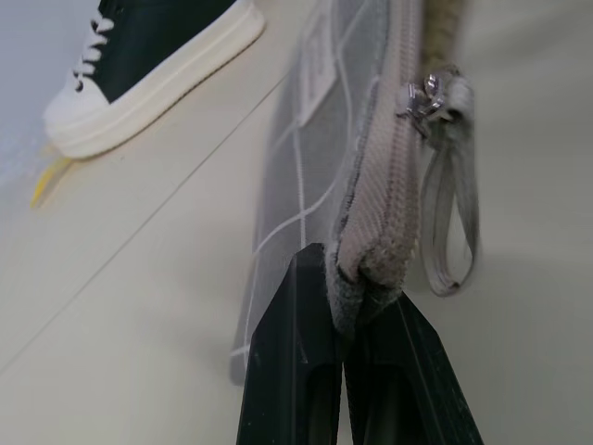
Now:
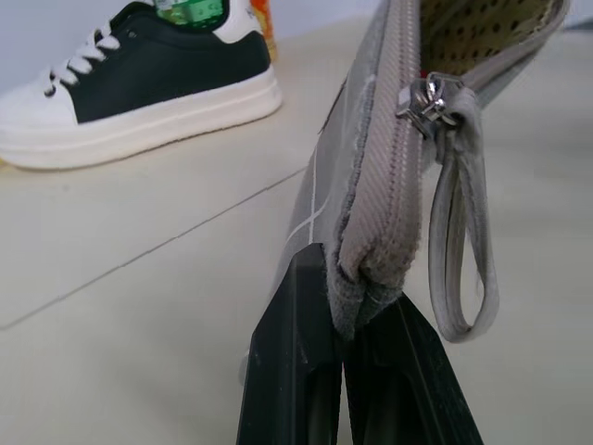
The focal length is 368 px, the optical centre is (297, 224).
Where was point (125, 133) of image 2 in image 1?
[147, 98]
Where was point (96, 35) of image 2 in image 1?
[93, 25]
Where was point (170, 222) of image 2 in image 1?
[205, 143]
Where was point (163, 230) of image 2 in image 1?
[202, 150]
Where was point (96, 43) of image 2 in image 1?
[95, 30]
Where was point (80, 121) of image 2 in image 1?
[110, 101]
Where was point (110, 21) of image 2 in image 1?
[99, 7]
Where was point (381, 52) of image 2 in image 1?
on the gripper
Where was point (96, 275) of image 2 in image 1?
[166, 196]
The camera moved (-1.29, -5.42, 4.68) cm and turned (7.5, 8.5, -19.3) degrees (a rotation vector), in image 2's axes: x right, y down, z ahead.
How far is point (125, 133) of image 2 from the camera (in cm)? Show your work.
In image 1: (147, 98)
Lens distortion: small
Corrected for the turn = (147, 98) rotated by (-7.5, -8.5, 19.3) degrees = (133, 91)
Parallax in y = 91 − 133 = -42 px
Pixels from centre = 91 − 224 = -133 px
Depth = (focal length × move down − pixels from centre × move ahead) ÷ parallax = (368 × (-5.42) − (-133) × 4.68) ÷ (-42) = (-1994.56 − (-622.44)) ÷ (-42) = -1372.12 ÷ (-42) = 32.7 cm
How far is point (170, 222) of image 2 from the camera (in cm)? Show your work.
In image 1: (205, 143)
Lens distortion: small
Corrected for the turn = (205, 143) rotated by (-7.5, -8.5, 19.3) degrees = (174, 154)
Parallax in y = 154 − 222 = -68 px
Pixels from centre = 154 − 224 = -70 px
Depth = (focal length × move down − pixels from centre × move ahead) ÷ parallax = (368 × (-5.42) − (-70) × 4.68) ÷ (-68) = (-1994.56 − (-327.6)) ÷ (-68) = -1666.96 ÷ (-68) = 24.5 cm
